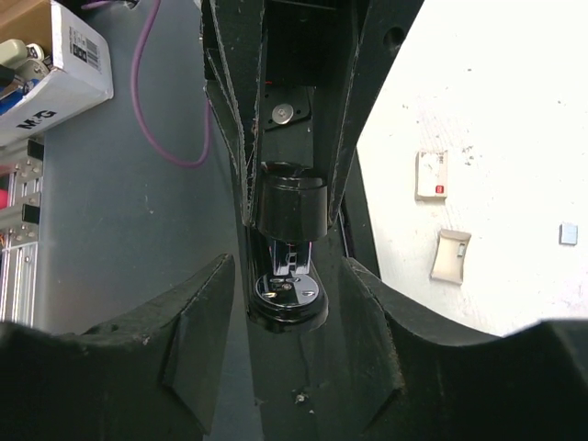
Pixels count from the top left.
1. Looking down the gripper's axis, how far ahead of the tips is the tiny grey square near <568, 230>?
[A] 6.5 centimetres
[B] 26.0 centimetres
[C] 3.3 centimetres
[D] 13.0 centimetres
[D]
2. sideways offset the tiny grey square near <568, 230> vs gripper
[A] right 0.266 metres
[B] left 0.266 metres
[A]
